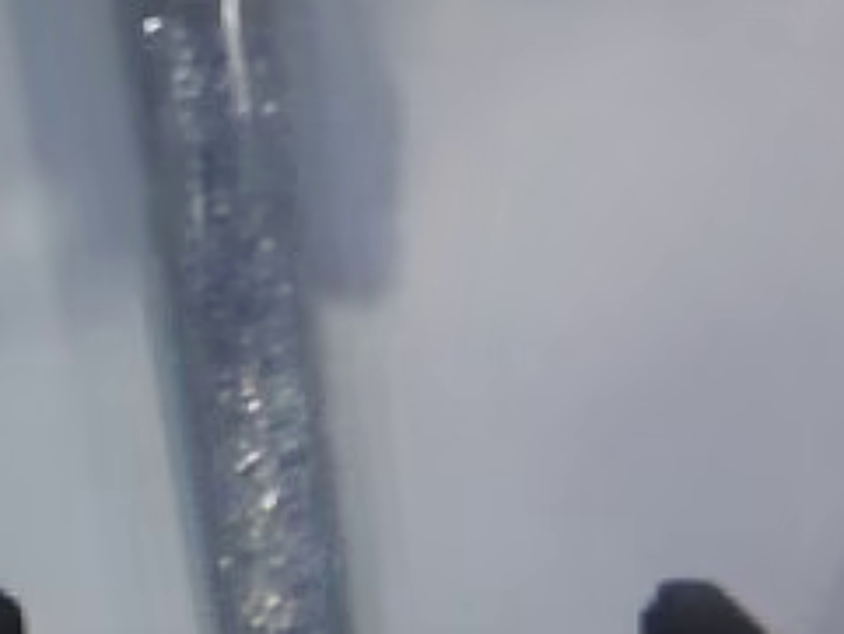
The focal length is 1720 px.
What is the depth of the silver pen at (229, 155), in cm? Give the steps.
True size ≈ 1.3 cm
Edges: (145, 166), (291, 148)
Size in the image = √((291 - 145)² + (166 - 148)²) = 147 px
Distance = focal length · true size / size in the image = 1720 · 1.3 / 147 = 15.2 cm
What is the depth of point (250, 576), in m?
0.164
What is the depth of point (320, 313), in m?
0.164
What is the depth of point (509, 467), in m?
0.174
